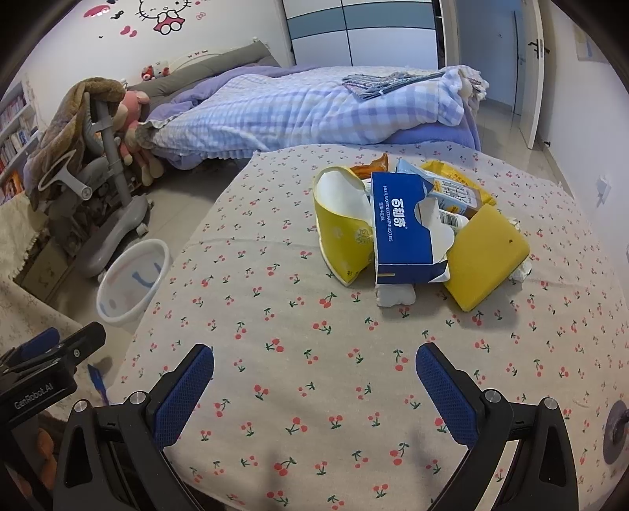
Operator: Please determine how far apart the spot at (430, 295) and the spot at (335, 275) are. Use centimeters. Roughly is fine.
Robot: 10 cm.
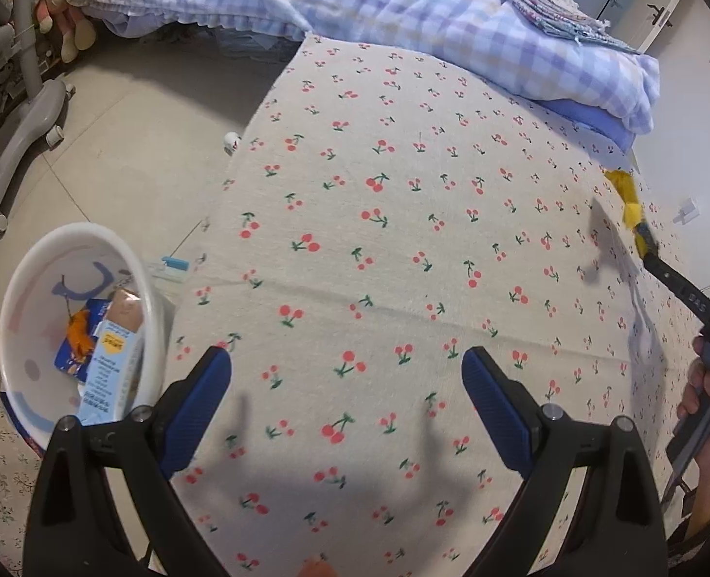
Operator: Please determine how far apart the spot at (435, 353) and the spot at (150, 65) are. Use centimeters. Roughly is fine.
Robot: 115 cm.
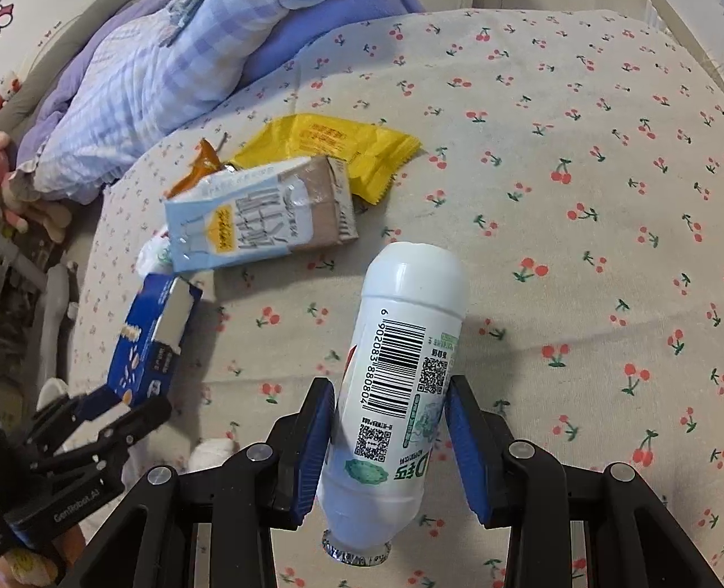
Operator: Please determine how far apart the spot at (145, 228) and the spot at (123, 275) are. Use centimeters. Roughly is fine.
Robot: 5 cm.
